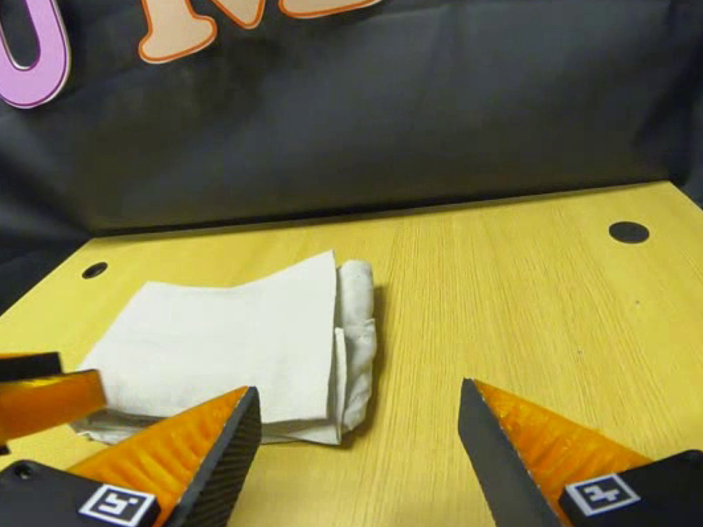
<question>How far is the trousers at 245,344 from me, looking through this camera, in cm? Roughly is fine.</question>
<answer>40 centimetres.</answer>
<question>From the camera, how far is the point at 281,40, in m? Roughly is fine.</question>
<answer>0.42 metres.</answer>
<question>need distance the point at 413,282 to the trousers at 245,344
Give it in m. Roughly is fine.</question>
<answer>0.19 metres.</answer>
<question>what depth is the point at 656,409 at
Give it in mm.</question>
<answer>248 millimetres.</answer>
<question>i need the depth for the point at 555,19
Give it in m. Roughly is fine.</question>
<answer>0.37 metres.</answer>
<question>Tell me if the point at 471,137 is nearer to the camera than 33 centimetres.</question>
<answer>No.</answer>
